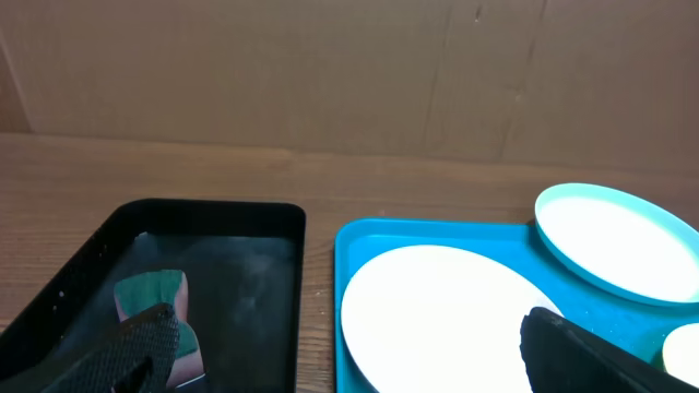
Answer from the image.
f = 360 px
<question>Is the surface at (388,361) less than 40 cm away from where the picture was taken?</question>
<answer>Yes</answer>
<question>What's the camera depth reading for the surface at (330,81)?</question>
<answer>56.8 cm</answer>
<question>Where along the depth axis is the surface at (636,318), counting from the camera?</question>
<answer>32.8 cm</answer>
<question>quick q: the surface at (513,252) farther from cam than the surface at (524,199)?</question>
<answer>No</answer>
